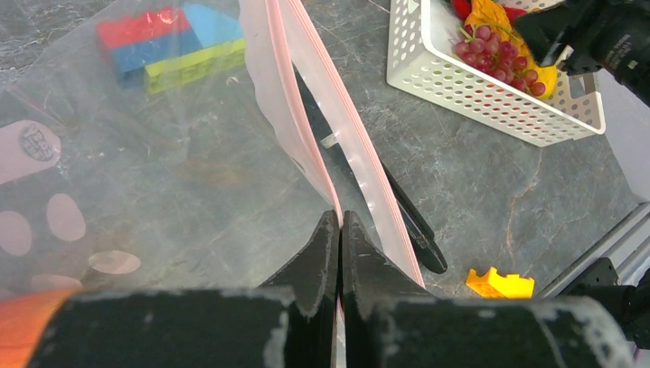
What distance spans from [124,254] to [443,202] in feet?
1.010

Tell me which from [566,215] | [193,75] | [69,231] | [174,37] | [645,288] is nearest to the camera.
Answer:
[69,231]

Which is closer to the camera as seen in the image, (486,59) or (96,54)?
(96,54)

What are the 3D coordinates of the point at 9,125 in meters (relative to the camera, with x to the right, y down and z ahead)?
(-0.212, -0.040, 0.272)

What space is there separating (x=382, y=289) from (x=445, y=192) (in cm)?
37.3

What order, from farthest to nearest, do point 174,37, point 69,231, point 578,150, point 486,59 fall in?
point 578,150 > point 486,59 > point 174,37 > point 69,231

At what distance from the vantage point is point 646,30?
0.314 metres

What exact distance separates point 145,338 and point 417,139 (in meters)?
0.421

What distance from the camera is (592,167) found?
58.1 centimetres

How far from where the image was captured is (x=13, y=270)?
25.5 centimetres

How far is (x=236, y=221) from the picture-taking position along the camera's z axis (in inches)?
12.73

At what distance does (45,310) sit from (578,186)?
24.59 inches

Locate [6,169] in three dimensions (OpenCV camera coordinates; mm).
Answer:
(-208, -10, 266)

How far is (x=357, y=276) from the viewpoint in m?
0.086

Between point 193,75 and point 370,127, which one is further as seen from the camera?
point 370,127

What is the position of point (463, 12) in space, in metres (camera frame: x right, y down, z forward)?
(0.183, -0.227, 0.497)

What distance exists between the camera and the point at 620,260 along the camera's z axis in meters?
0.553

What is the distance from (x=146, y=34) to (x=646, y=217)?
0.762 meters

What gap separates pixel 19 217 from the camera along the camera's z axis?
26.3 cm

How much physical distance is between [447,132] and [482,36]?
138mm

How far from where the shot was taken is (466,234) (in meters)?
0.429

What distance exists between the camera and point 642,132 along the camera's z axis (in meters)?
0.602

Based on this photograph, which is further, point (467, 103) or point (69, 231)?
point (467, 103)
